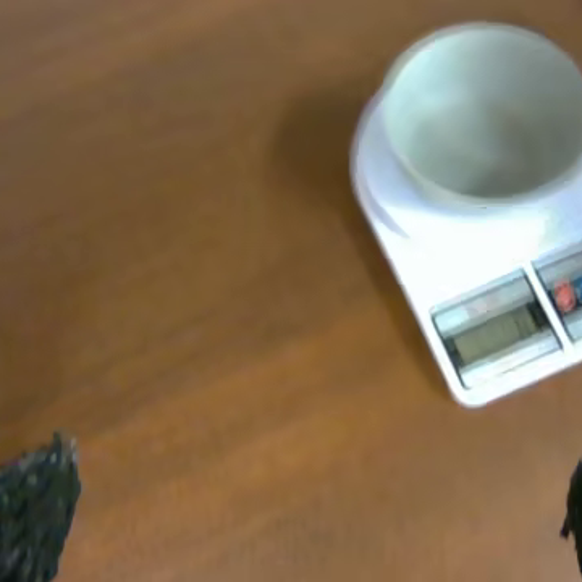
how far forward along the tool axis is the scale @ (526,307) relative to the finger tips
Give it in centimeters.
For the fingertips to be even with the scale @ (526,307), the arm must advance 22.1 centimeters.
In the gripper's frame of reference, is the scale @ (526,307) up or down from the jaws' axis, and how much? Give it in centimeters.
The TCP, moving up or down in the end effector's frame to center on the scale @ (526,307), needs to go 8.2 centimeters down.
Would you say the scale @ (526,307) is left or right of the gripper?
The scale @ (526,307) lies to the gripper's right.
